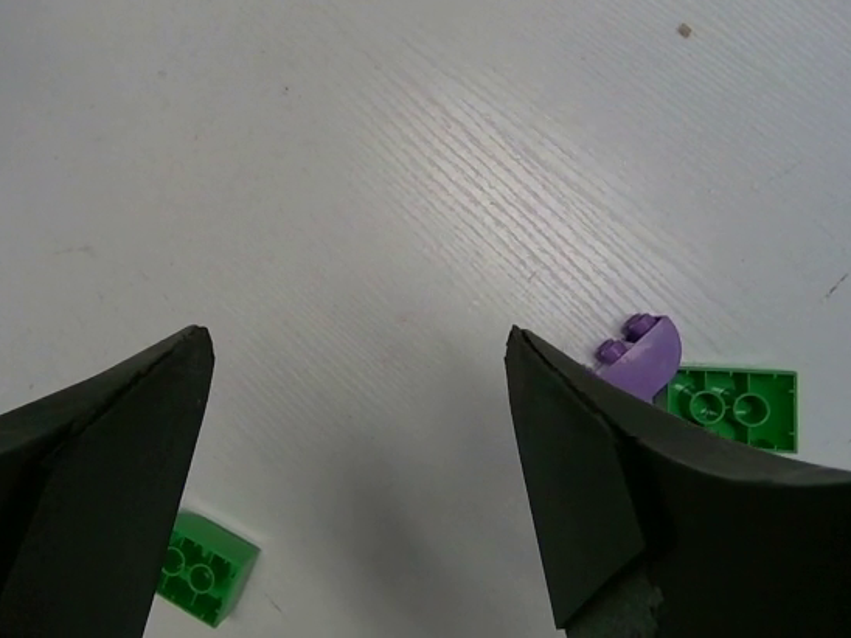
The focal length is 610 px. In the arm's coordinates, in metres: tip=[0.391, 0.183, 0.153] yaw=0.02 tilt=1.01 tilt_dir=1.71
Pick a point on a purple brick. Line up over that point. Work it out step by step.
Purple brick: pixel (640, 354)
Where the gripper would land: (424, 343)
Gap right in the image: about 0.089 m
Gap up in the image: about -0.004 m
Image right, in the arm's axes = (cos(yaw), sin(yaw)) = (cos(0.02), sin(0.02)) = (1.000, 0.020)
Image up, in the arm's axes = (-sin(yaw), cos(yaw)) = (-0.020, 1.000)
Move = gap right * image right + gap up * image up = 0.089 * (1.000, 0.020) + (-0.004) * (-0.020, 1.000) = (0.089, -0.002) m
Target = tip + move = (0.391, 0.183) + (0.089, -0.002) = (0.480, 0.181) m
Length of the move = sqrt(0.089^2 + (-0.002)^2) = 0.089 m
Lined up to begin with (within 0.02 m)? 0.089 >= 0.02, so no
